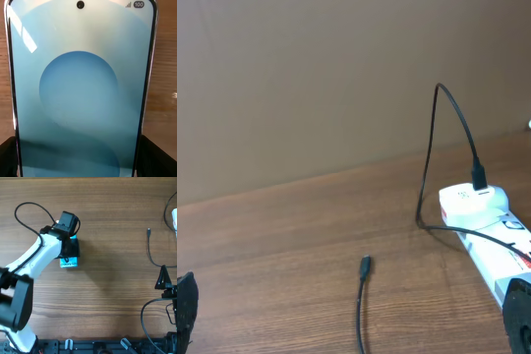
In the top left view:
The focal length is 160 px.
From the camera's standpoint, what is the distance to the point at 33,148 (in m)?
0.09

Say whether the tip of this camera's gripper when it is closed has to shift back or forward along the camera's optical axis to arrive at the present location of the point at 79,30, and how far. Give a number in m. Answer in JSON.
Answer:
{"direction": "back", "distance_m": 0.018}

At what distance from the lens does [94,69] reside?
81 mm

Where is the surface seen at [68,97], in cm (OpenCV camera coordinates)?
(-1.0, 0.5, 8.2)

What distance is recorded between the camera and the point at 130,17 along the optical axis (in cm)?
7.5

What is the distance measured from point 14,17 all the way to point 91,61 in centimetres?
4.3

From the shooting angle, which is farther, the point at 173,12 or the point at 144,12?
the point at 173,12

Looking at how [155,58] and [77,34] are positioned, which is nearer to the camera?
[77,34]

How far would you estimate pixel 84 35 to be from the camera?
7.7 centimetres

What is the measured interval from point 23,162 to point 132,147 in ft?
0.20

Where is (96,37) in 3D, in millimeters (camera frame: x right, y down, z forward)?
(4, -25, 78)

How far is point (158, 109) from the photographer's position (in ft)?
0.47

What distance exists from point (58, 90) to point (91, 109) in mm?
20

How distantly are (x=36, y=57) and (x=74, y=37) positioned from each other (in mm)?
22

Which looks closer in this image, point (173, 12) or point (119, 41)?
point (119, 41)

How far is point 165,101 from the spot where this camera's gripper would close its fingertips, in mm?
92

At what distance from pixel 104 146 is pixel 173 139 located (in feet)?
0.31

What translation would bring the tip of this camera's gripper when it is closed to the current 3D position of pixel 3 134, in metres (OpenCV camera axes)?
(-0.066, 0.006, 0.039)

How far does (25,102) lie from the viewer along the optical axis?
0.267 ft

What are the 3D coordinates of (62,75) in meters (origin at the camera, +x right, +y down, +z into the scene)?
(-0.013, -0.006, 0.081)

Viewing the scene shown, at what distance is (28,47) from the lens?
0.08 m

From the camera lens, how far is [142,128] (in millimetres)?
147

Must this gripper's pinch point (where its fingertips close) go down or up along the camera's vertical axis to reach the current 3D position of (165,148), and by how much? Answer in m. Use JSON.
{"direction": "down", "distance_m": 0.022}

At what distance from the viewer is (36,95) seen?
81 millimetres

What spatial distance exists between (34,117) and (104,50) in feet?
0.17
